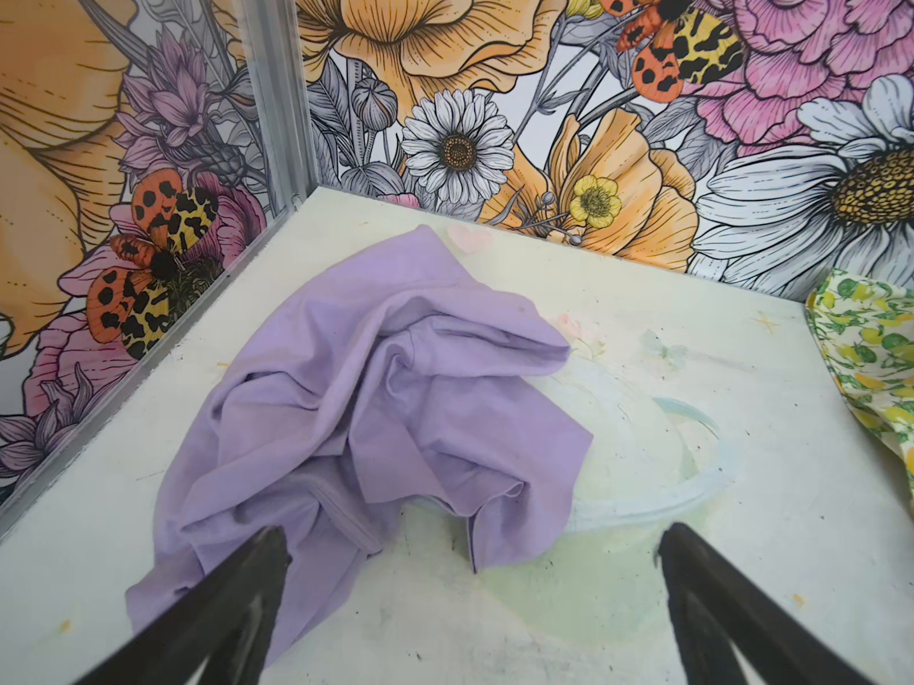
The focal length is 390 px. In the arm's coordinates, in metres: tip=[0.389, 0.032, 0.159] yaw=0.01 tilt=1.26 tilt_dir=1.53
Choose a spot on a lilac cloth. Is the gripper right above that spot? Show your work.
Lilac cloth: pixel (372, 403)
Spot straight below the gripper: (430, 652)
Offset right in the image ≈ -0.043 m
Offset up in the image ≈ 0.095 m
Image right, in the arm's axes = (cos(yaw), sin(yaw)) = (cos(0.01), sin(0.01)) = (1.000, 0.010)
Image up, in the arm's axes = (-sin(yaw), cos(yaw)) = (-0.010, 1.000)
Move = offset right × image right + offset up × image up = -0.043 × (1.000, 0.010) + 0.095 × (-0.010, 1.000) = (-0.044, 0.095) m
Goal = tip + move = (0.389, 0.032) + (-0.044, 0.095) = (0.345, 0.127) m
Length of the move = √((-0.044)² + 0.095²) = 0.105 m
Lined up (within 0.02 m)? 0.105 ≥ 0.02, so no
